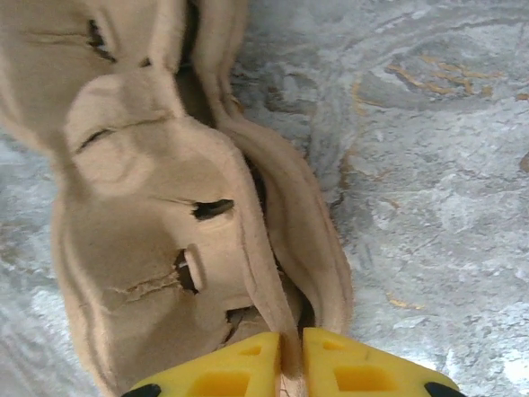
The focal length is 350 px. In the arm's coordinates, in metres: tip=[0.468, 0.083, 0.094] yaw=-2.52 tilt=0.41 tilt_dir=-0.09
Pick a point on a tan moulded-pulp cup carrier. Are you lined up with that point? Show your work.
Tan moulded-pulp cup carrier: at (154, 187)
Going straight down, the gripper lands at: (294, 343)
Offset right in the image ≈ -0.059 m
Offset up in the image ≈ 0.040 m
Image right, in the arm's axes = (cos(yaw), sin(yaw)) = (cos(-2.52), sin(-2.52)) = (-0.813, -0.582)
Image up, in the arm's axes = (-sin(yaw), cos(yaw)) = (0.582, -0.813)
Move = offset right × image right + offset up × image up = -0.059 × (-0.813, -0.582) + 0.040 × (0.582, -0.813) = (0.071, 0.002) m
Target = tip + move = (0.468, 0.083) + (0.071, 0.002) = (0.539, 0.085) m
Length of the move = √(0.071² + 0.002²) = 0.071 m
Lined up (within 0.02 m)? 0.071 ≥ 0.02, so no
